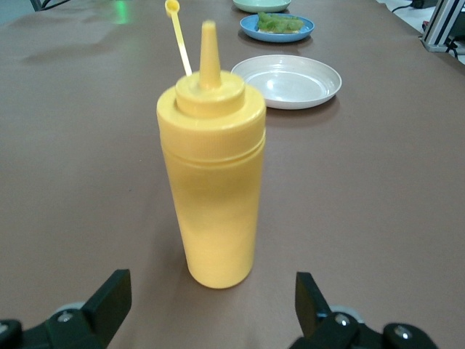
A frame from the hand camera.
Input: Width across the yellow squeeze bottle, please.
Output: ~5.6 centimeters
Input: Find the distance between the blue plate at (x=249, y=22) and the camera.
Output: ~76.5 centimeters
